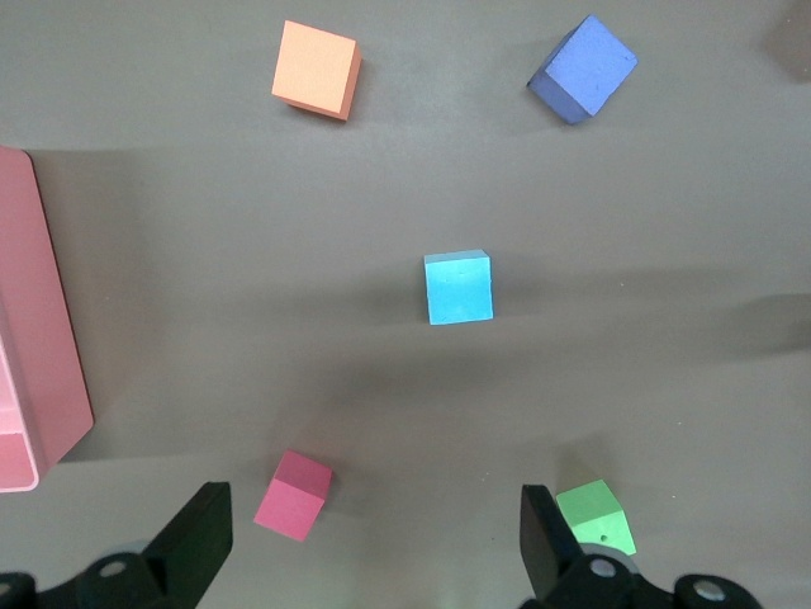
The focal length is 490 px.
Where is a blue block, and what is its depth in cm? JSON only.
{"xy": [589, 64], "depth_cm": 41.6}
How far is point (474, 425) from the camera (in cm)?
56.5
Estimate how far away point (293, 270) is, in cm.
51.6
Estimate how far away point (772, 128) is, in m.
0.491
